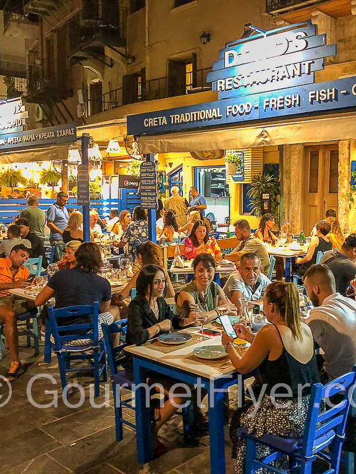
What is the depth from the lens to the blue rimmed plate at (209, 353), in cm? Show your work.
Opposite edges: (192, 353), (226, 352)
Actual size parallel to the image plane ≈ 24.7 cm
Size in pixels = √((226 − 192)² + (353 − 352)²) = 34 px
Focal length ≈ 480 px
Distance = focal length × actual size / size in pixels = 480 × 24.7 / 34 = 348.7 cm
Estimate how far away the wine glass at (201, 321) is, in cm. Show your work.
Opposite edges: (200, 311), (202, 339)
Actual size parallel to the image plane ≈ 25.5 cm
Size in pixels = √((202 − 200)² + (339 − 311)²) = 28 px
Distance = focal length × actual size / size in pixels = 480 × 25.5 / 28 = 437.1 cm
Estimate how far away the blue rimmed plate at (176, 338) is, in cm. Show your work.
Opposite edges: (158, 341), (191, 336)
Actual size parallel to the image plane ≈ 27.0 cm
Size in pixels = √((191 − 158)² + (341 − 336)²) = 33 px
Distance = focal length × actual size / size in pixels = 480 × 27.0 / 33 = 392.7 cm
